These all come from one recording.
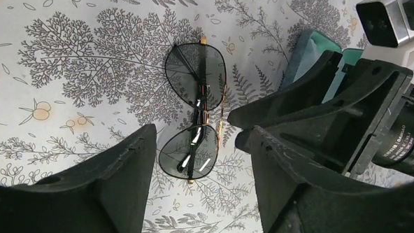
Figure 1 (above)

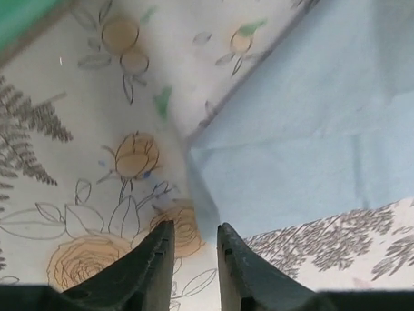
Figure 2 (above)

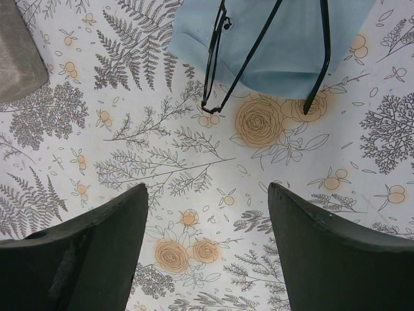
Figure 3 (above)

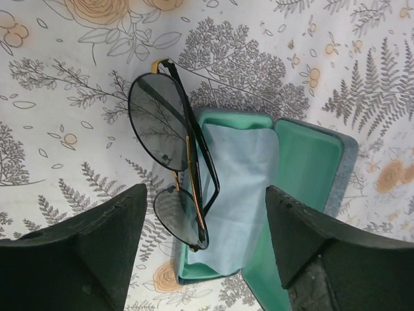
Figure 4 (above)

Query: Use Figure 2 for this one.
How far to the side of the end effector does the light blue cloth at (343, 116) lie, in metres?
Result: 0.062 m to the right
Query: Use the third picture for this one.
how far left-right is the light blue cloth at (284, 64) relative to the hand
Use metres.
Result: 0.058 m to the right
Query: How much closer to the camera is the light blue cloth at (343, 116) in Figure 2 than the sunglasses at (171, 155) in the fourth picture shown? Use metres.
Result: 0.052 m
